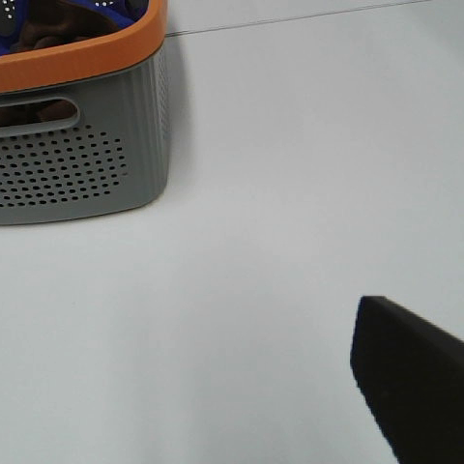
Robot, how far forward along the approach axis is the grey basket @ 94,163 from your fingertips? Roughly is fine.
The grey basket @ 94,163 is 0.31 m ahead.

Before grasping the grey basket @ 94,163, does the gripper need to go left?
yep

